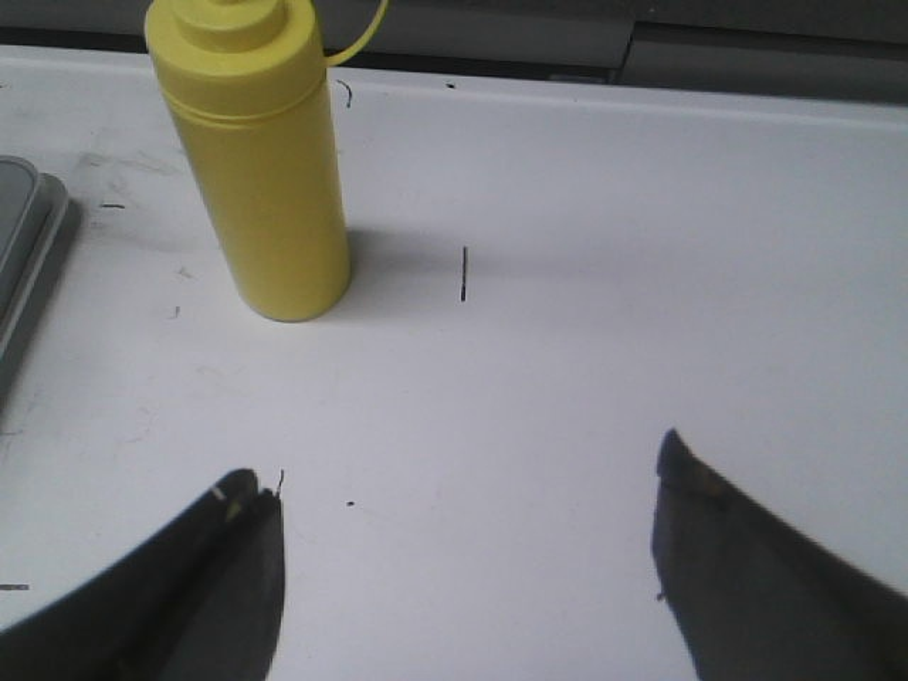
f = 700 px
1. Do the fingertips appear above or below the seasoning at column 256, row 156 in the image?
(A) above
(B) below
B
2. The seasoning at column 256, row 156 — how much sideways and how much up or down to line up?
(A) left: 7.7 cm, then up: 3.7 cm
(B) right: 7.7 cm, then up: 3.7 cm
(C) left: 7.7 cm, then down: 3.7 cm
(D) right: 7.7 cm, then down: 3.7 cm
A
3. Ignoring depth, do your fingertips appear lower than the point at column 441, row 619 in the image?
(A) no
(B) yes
A
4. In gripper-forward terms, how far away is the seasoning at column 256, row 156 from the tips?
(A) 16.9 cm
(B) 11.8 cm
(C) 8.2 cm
A
